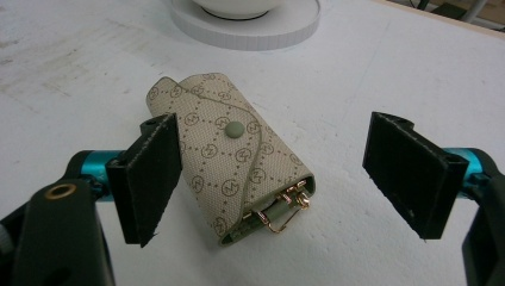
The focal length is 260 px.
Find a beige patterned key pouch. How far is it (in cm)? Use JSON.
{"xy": [249, 180], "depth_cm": 12.4}
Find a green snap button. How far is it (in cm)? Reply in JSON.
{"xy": [234, 129], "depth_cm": 13.2}
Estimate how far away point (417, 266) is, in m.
0.13
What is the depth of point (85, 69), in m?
0.21
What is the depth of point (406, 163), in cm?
8.5
